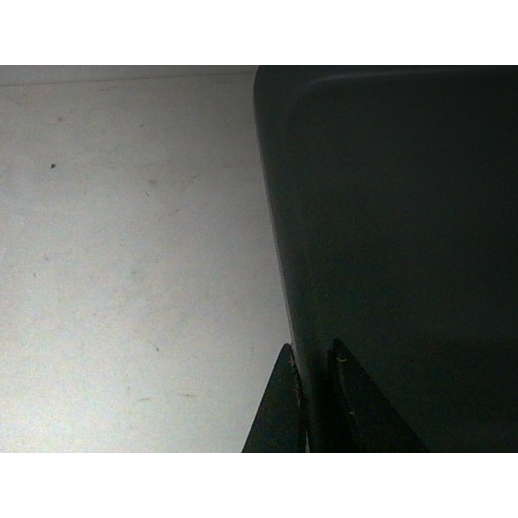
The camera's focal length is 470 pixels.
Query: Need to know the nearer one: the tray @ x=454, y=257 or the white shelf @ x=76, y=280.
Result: The tray sits closer.
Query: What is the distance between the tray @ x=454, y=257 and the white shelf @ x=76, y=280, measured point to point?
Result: That's roughly 6.2 inches.
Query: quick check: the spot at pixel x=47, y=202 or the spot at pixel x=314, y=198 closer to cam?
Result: The closer one is the spot at pixel x=314, y=198.
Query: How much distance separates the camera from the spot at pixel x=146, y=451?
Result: The depth is 6.6 inches.
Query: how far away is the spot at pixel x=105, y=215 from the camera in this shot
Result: The spot at pixel x=105, y=215 sits about 8.8 inches away.
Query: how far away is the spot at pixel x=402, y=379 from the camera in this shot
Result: The depth is 4.0 inches.
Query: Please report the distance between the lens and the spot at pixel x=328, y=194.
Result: Maybe 5.1 inches.
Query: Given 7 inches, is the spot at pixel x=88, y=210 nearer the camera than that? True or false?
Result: False
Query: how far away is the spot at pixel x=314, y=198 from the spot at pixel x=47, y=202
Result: Roughly 6.2 inches.
